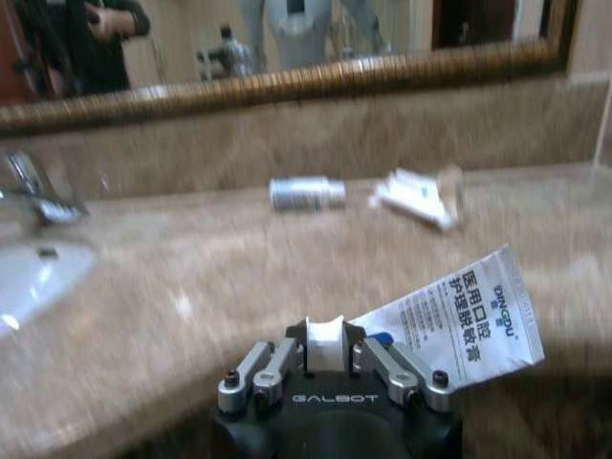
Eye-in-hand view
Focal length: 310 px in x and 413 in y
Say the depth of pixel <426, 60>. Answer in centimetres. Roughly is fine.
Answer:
56 centimetres
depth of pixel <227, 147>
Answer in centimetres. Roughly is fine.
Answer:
64 centimetres
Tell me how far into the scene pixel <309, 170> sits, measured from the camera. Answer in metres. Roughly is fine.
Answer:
0.65 metres
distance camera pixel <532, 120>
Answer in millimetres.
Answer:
575 millimetres
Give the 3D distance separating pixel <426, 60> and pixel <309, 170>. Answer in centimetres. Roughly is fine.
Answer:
27 centimetres
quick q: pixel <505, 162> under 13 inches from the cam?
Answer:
No
